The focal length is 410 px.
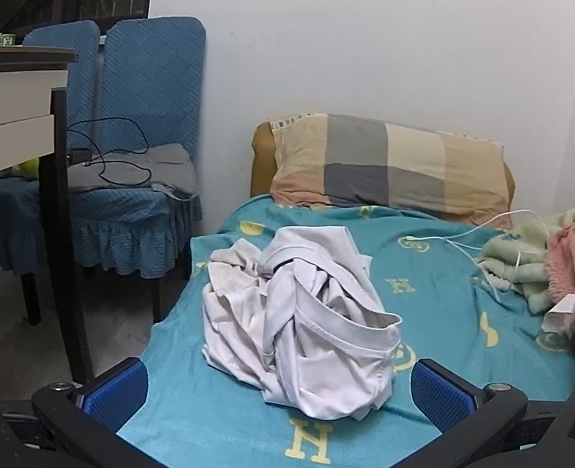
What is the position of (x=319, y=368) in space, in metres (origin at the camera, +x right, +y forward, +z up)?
(0.030, 0.367, -0.125)

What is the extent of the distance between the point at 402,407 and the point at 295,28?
3.975 ft

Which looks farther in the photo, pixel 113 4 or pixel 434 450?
pixel 113 4

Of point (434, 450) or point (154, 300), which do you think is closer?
point (434, 450)

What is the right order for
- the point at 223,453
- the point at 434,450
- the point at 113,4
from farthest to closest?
the point at 113,4 > the point at 223,453 > the point at 434,450

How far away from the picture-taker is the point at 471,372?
456mm

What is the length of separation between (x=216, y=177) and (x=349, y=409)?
1179 millimetres

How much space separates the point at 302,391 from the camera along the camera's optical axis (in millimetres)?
359

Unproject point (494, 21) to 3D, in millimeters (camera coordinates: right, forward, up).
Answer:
(717, 1157, 752)

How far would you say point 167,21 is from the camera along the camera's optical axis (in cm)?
122.8

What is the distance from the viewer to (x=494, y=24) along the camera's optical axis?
1161 mm

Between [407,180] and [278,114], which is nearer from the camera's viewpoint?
[407,180]

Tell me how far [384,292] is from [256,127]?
0.879 m

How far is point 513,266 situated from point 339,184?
0.480 metres

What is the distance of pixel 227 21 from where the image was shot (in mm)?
1249

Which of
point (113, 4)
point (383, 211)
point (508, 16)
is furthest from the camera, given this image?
point (113, 4)

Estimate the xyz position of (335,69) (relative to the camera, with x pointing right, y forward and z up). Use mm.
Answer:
(158, 1271, 543)

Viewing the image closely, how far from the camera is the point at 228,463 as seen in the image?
1.030 feet

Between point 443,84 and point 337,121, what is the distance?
16.70 inches

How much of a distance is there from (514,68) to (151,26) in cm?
126.3

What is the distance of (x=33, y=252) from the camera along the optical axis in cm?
99.1

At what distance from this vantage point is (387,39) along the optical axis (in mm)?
1223

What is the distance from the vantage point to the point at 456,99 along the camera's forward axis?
1263 millimetres
